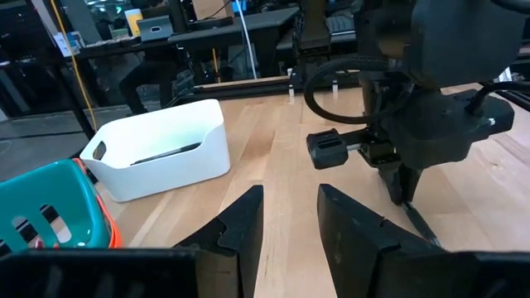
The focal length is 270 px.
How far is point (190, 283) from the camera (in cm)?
3.6
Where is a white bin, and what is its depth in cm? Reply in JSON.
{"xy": [138, 136], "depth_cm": 47.1}
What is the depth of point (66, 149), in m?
2.803
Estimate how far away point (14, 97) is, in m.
3.497
